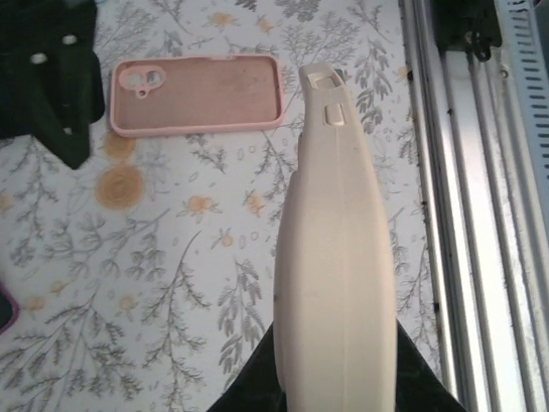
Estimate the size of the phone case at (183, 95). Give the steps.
Real span: about 15.6 cm
Edges: (109, 99), (282, 90)
Span in pixels = sqrt((282 - 109)^2 + (99 - 90)^2) = 173 px
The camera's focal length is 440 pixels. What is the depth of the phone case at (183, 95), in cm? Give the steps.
Depth = focal length * real span / span in pixels = 440 * 15.6 / 173 = 39.7 cm
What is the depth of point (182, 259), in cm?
35.4
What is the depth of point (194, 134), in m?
0.39
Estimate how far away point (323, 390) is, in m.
0.06
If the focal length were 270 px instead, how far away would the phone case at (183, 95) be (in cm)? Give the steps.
Depth = focal length * real span / span in pixels = 270 * 15.6 / 173 = 24.3 cm
